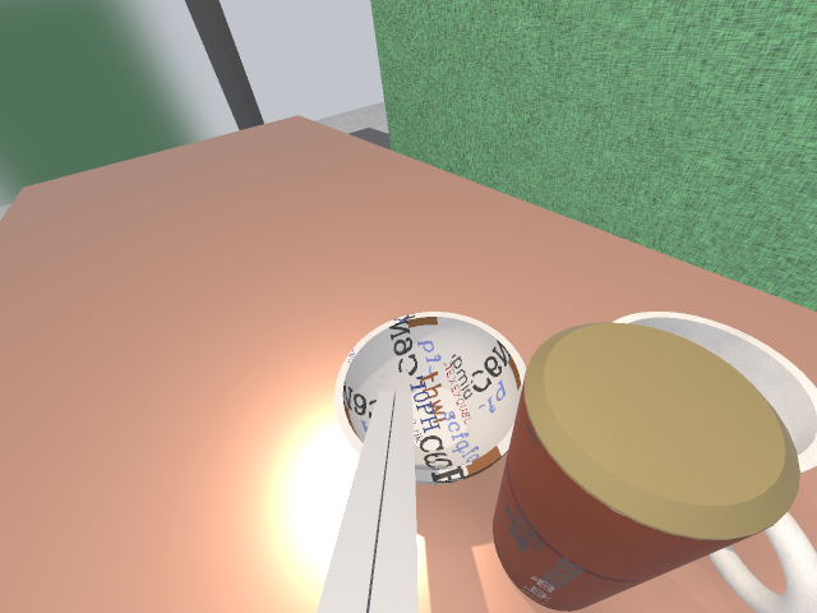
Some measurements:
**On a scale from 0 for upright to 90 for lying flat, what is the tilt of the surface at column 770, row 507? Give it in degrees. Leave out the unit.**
45

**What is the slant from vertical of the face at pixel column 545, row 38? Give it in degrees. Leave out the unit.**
0

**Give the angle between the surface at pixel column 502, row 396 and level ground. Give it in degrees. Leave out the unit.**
57

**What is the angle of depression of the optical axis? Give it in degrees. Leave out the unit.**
42

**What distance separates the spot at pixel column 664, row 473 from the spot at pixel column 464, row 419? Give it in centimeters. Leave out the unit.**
15.6

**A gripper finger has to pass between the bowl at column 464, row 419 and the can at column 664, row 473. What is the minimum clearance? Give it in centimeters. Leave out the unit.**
0.5

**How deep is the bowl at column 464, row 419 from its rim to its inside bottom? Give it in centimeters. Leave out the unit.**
4.3

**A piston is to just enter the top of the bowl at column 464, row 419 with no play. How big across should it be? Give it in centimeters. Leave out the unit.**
10.0

